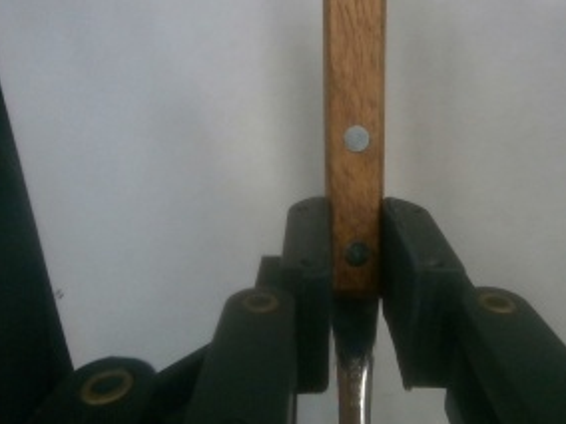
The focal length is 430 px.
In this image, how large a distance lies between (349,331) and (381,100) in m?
0.05

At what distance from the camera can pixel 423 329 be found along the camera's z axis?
6.9 centimetres

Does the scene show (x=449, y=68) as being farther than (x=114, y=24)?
No

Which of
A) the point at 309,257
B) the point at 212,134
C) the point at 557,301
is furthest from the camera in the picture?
the point at 212,134

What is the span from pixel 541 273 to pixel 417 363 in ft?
0.28

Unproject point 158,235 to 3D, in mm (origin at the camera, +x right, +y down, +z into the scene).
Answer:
(-42, 8, 153)

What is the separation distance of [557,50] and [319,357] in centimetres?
14.1

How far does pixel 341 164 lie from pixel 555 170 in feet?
0.32

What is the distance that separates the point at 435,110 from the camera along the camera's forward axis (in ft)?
0.48

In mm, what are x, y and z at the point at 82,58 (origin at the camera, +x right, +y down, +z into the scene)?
(-76, -59, 169)

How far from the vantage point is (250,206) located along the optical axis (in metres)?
0.15

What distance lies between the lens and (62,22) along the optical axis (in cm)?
17.3

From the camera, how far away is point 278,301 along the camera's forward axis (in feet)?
0.23

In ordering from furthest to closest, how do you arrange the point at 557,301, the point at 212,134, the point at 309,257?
the point at 212,134, the point at 557,301, the point at 309,257

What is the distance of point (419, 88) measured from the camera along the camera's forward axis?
0.15 metres

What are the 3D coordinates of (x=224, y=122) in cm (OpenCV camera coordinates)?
(-2.1, -3.2, 15.7)

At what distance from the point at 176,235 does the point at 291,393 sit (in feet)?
0.35

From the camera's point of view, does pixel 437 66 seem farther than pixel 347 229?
Yes

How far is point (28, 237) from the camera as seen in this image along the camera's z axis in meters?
0.18

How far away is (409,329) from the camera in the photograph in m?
0.07

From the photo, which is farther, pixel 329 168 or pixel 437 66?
pixel 437 66

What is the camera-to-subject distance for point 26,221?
0.585 ft
